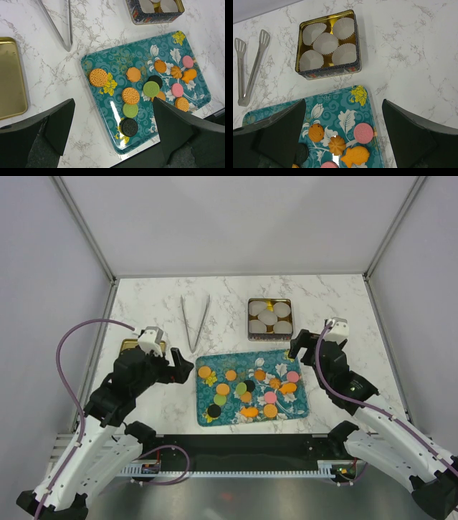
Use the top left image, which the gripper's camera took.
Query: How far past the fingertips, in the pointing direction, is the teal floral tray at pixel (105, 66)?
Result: 19.3 centimetres
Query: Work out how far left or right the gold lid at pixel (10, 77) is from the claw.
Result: left 22.0 centimetres
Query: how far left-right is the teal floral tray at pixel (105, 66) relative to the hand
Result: left 2.2 centimetres
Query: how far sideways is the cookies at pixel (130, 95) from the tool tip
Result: right 4.5 centimetres
